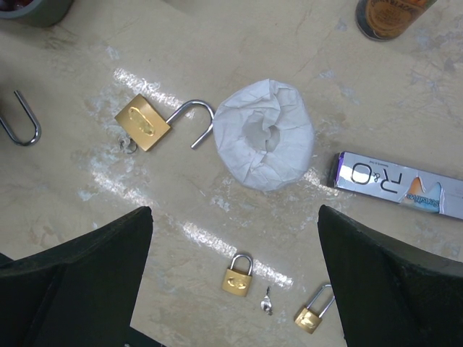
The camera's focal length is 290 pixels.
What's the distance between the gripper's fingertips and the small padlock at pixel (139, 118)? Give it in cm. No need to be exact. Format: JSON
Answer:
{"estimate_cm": 29}
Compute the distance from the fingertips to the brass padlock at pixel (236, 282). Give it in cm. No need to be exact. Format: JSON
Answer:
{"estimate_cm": 27}
